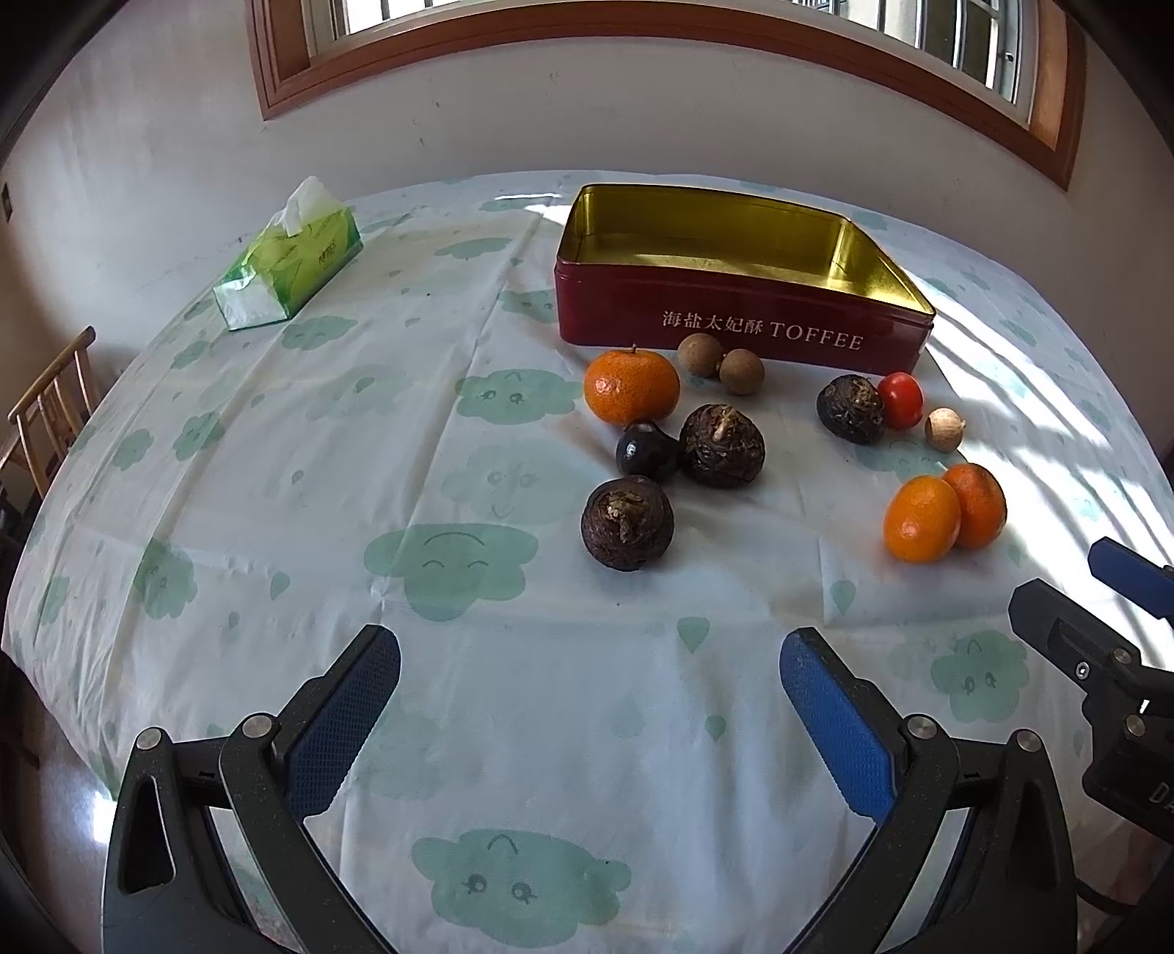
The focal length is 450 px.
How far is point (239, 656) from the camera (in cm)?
14.2
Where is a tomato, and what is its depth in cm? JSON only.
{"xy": [902, 395], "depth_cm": 19.3}
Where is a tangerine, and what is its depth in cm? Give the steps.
Location: (629, 385)
Edges: (584, 393), (679, 379)
Span in the image = sqrt((679 - 584)**2 + (393 - 379)**2) = 96 px
Actual span ~ 4.1 cm
Distance from the camera = focal length * actual span / span in the image = 450 * 4.1 / 96 = 19.2 cm
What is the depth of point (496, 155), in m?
0.569
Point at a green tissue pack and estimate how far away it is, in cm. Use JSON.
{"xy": [303, 246], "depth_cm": 29.4}
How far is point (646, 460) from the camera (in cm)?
17.8
